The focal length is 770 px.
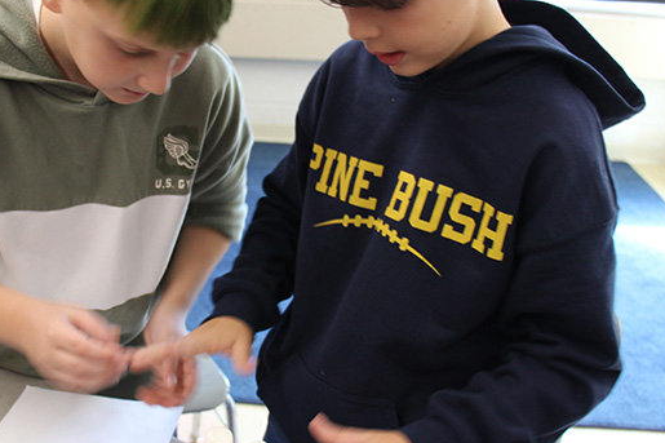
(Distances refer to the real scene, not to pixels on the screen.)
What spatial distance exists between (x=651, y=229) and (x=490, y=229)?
2.79 meters

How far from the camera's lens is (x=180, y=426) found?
1813 millimetres

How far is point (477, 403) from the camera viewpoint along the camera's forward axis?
2.35 feet

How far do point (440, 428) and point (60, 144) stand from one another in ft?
1.69

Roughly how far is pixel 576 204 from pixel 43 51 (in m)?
0.58

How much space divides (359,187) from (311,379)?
0.76 feet

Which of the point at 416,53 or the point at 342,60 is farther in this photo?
the point at 342,60

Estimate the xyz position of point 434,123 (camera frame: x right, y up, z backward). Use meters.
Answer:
(0.11, 0.10, -0.81)

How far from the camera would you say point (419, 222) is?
81 cm

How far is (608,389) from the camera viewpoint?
2.44ft

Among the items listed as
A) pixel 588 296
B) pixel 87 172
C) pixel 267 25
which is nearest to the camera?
pixel 588 296

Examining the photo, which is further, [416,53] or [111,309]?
[111,309]

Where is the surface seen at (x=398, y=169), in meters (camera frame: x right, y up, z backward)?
(0.07, 0.06, -0.84)

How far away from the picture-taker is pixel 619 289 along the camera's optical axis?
2.81 metres

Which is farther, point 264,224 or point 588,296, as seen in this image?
point 264,224

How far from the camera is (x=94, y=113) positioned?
86 centimetres

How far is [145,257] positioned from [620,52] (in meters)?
3.35

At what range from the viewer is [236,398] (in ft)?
6.79

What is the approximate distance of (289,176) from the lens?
3.21 ft

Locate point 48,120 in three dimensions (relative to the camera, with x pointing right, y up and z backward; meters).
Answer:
(-0.32, 0.11, -0.84)

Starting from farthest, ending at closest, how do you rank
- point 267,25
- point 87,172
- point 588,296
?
point 267,25, point 87,172, point 588,296

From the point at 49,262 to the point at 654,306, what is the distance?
7.51 ft

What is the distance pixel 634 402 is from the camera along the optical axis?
2.25 m
